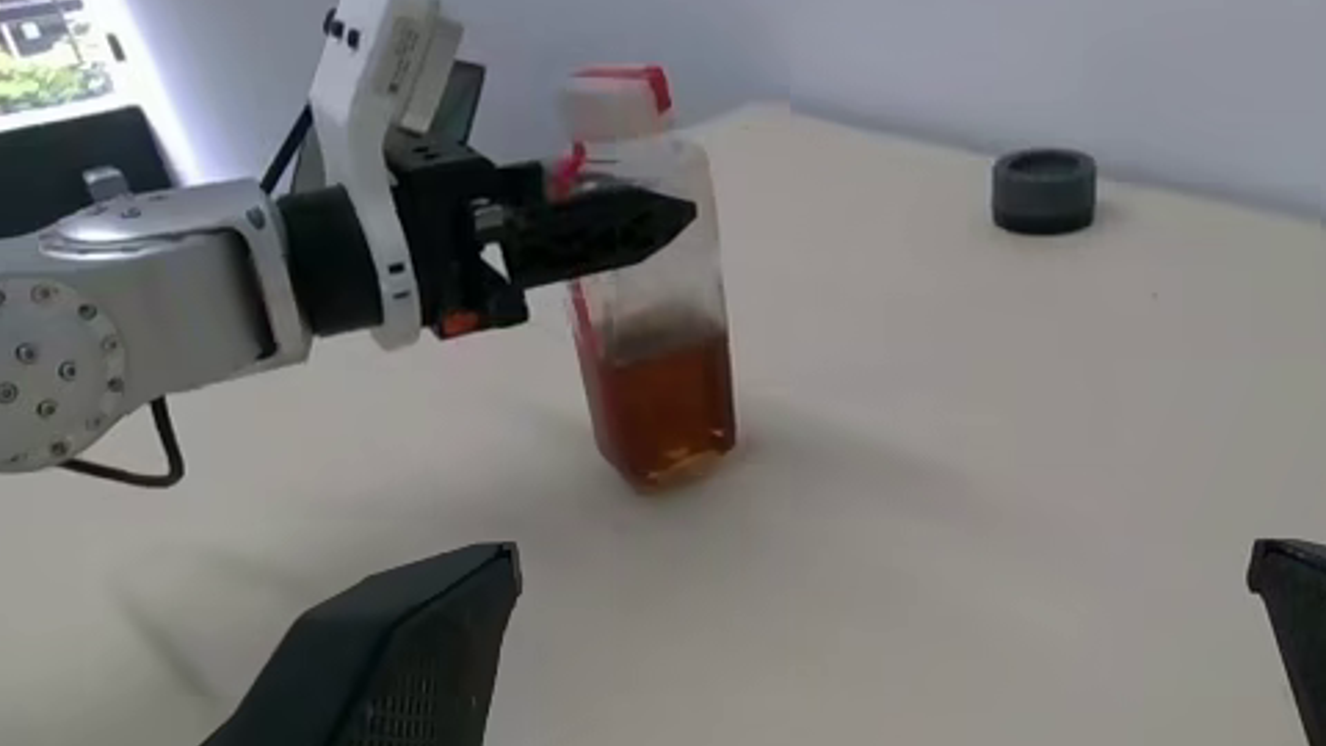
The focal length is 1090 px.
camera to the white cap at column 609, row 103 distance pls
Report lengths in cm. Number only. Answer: 36.9
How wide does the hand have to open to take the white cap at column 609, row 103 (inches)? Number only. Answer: 1.0
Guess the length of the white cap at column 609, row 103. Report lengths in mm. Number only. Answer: 38
